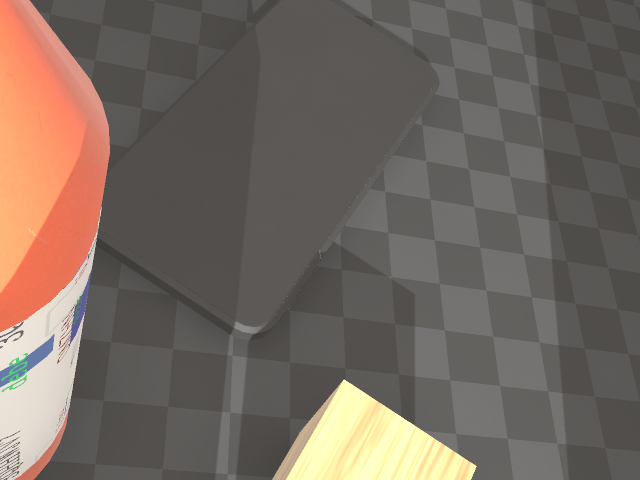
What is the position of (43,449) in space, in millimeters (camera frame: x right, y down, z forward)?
(-71, 54, 213)

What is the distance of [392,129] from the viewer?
32.7 cm

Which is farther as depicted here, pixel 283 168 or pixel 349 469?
pixel 283 168

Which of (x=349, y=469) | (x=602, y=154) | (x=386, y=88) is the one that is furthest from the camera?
(x=602, y=154)

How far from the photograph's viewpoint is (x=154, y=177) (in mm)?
281

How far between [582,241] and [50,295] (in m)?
0.248

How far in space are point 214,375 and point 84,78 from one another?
137 millimetres

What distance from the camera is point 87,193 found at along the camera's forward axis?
13.4cm

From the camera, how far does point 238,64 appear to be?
0.320 m

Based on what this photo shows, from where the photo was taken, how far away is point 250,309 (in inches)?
10.45

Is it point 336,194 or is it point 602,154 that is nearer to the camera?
point 336,194

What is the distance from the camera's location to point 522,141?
0.358 m

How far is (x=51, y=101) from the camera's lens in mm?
123

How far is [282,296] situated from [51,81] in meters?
0.156

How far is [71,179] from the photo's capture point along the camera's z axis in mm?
130

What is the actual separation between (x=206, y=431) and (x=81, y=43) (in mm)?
156

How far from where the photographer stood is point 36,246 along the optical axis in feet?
0.416

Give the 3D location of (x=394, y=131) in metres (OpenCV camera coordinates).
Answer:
(0.029, -0.042, 0.326)

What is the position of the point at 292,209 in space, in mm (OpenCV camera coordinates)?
(-10, -11, 291)

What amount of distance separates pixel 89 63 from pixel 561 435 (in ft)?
0.705

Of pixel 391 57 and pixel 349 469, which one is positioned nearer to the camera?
pixel 349 469

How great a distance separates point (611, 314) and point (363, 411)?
14.4 cm

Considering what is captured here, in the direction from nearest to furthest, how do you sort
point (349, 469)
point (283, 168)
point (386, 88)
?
point (349, 469)
point (283, 168)
point (386, 88)
